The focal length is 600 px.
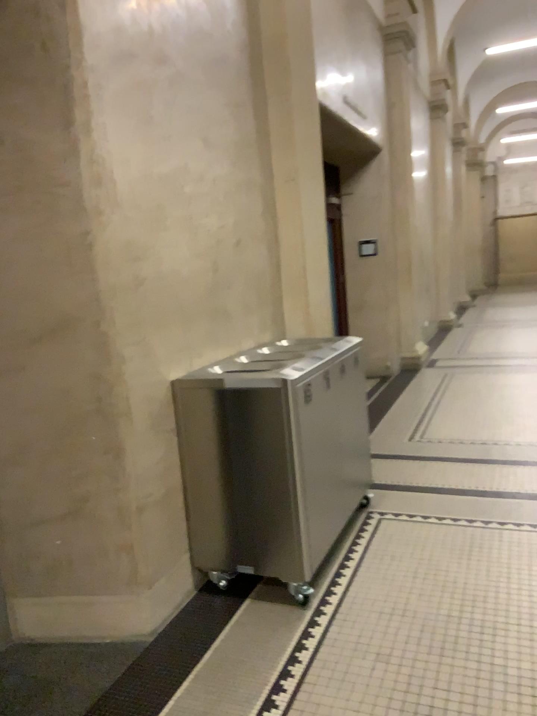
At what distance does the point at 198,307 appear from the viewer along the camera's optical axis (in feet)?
9.60

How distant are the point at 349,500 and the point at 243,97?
235 centimetres

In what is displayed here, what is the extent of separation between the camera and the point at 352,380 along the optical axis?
319 cm

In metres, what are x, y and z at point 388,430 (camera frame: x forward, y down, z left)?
(4.95, 0.62, -0.98)

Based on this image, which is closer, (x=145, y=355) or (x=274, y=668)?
(x=274, y=668)

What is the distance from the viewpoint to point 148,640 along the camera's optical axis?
2.43 m

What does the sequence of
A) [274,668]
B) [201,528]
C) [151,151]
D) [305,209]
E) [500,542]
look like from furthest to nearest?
1. [305,209]
2. [500,542]
3. [201,528]
4. [151,151]
5. [274,668]

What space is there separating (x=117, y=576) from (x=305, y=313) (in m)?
2.17

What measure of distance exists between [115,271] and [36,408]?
62cm

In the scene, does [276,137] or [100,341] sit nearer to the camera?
[100,341]

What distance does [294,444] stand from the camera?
2.51 metres

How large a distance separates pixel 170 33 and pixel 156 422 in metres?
1.75

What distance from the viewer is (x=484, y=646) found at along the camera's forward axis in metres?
2.22

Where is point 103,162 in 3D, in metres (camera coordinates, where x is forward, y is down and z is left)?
(2.26, -0.73, 0.63)

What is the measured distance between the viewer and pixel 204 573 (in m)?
2.83

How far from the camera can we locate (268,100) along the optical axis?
370 cm

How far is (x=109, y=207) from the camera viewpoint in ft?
7.51

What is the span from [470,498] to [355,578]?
114cm

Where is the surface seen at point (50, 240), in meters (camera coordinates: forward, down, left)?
(2.25, -0.43, 0.82)

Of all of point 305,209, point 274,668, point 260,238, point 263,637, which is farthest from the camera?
point 305,209

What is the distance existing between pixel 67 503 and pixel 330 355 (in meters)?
1.35

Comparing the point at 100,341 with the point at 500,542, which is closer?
the point at 100,341

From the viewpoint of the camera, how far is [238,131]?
3.39 metres
